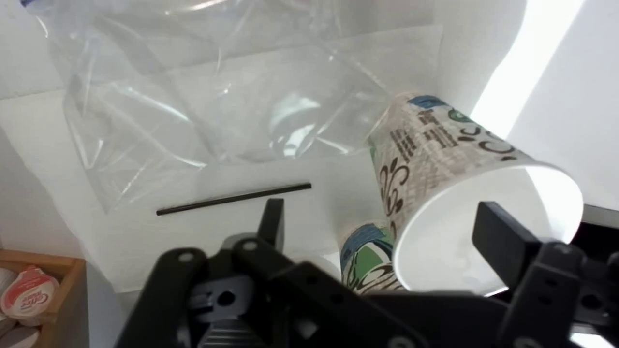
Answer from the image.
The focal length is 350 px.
At what distance from the camera does the spot at pixel <428, 211> appear?
=> Roughly 150 mm.
Figure out whether the spot at pixel <577, 253> or the spot at pixel <462, 173> is nearer the camera.
=> The spot at pixel <577, 253>, I think.
Does the camera see the spot at pixel <118, 118> at a greater distance than the spot at pixel <580, 74>?
=> Nope.
